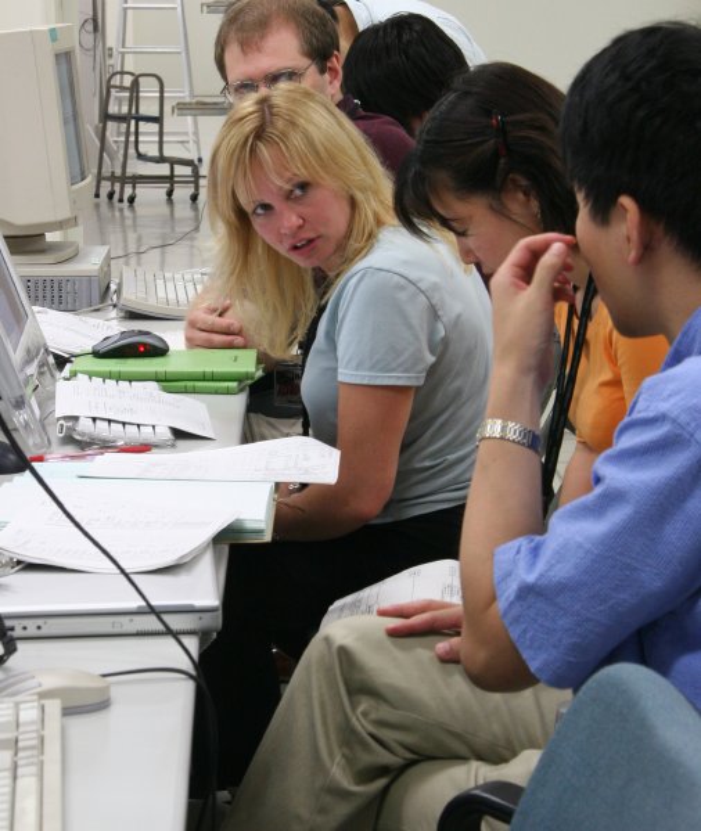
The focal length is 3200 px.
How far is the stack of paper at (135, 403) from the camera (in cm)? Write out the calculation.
Endpoints: (55, 393), (209, 415)
Physical span ≈ 19.8 cm
Apparent span = √((209 − 55)² + (415 − 393)²) = 156 px
Distance from the camera = focal length × physical span / apparent span = 3200 × 19.8 / 156 = 406.2 cm
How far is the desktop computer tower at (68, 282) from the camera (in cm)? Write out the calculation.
Endpoints: (16, 272), (111, 272)
Physical span ≈ 13.9 cm
Apparent span = 111 − 16 = 95 px
Distance from the camera = focal length × physical span / apparent span = 3200 × 13.9 / 95 = 468.2 cm
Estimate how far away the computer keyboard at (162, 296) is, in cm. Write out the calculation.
Endpoints: (117, 289), (201, 292)
Physical span ≈ 12.5 cm
Apparent span = √((201 − 117)² + (292 − 289)²) = 84 px
Distance from the camera = focal length × physical span / apparent span = 3200 × 12.5 / 84 = 476.2 cm
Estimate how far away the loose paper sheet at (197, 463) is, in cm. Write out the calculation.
Endpoints: (93, 459), (338, 465)
Physical span ≈ 29.3 cm
Apparent span = √((338 − 93)² + (465 − 459)²) = 245 px
Distance from the camera = focal length × physical span / apparent span = 3200 × 29.3 / 245 = 382.7 cm
